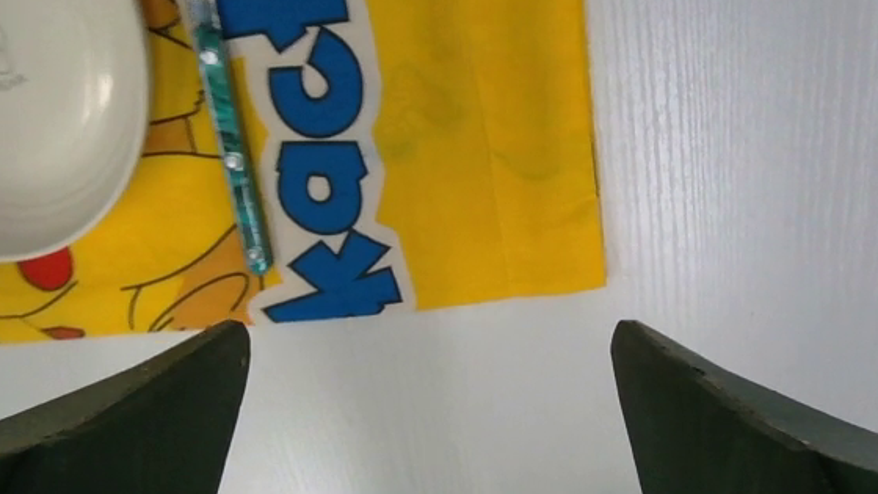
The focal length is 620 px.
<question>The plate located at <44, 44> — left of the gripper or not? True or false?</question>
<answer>True</answer>
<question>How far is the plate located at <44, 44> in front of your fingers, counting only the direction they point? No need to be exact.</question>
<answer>0.17 meters</answer>
